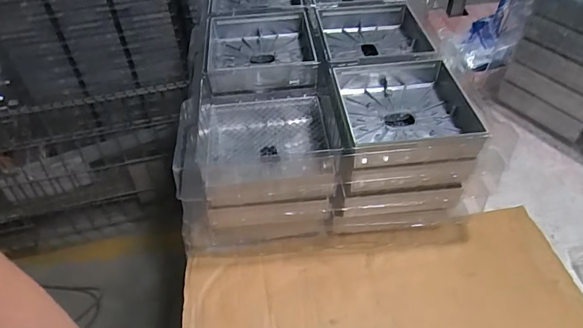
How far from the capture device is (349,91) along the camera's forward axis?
52.2 cm

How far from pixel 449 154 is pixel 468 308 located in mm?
166

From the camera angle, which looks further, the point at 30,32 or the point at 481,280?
the point at 30,32

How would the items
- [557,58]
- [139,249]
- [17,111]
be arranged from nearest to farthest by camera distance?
[557,58]
[17,111]
[139,249]

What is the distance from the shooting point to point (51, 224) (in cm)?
130.6

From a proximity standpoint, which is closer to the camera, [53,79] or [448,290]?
[448,290]

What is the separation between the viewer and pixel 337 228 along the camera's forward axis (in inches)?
18.85

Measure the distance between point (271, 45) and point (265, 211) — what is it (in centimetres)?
26.3

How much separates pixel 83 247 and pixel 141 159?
0.383 metres

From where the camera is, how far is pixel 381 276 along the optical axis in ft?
1.532

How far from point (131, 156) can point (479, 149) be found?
1049 mm

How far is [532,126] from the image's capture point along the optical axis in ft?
2.182

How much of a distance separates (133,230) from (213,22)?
0.930 metres

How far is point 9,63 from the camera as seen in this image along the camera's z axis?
47.19 inches

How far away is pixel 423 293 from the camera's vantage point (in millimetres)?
449

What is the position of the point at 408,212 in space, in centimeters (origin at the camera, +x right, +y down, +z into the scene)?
(13.5, 5.6, 48.1)

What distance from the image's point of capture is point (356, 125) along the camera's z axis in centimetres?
47.1

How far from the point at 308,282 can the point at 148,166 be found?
34.06 inches

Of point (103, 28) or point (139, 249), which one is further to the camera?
point (139, 249)

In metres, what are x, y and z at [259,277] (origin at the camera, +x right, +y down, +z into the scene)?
(-0.035, 0.127, 0.468)

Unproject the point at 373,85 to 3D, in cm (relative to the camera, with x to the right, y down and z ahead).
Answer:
(10.3, -9.9, 52.4)

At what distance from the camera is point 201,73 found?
490 mm

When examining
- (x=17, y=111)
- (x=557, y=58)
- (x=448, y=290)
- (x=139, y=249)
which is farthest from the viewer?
(x=139, y=249)
